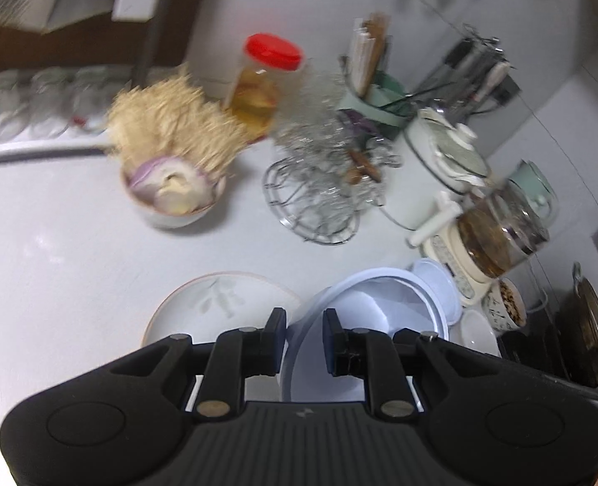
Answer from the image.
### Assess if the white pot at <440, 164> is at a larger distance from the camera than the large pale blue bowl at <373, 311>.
yep

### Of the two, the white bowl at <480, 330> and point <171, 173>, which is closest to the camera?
point <171, 173>

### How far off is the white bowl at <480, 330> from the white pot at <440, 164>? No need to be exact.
0.31 m

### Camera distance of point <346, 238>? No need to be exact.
0.49 m

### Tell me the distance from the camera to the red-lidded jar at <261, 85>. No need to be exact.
0.43 m

